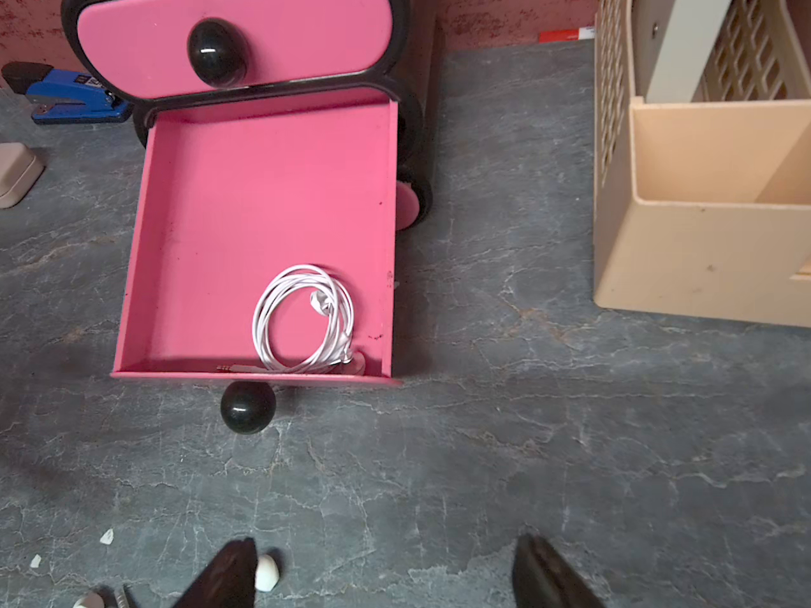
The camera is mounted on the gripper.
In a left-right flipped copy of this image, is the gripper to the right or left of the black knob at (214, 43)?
left
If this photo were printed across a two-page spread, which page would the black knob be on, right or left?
left
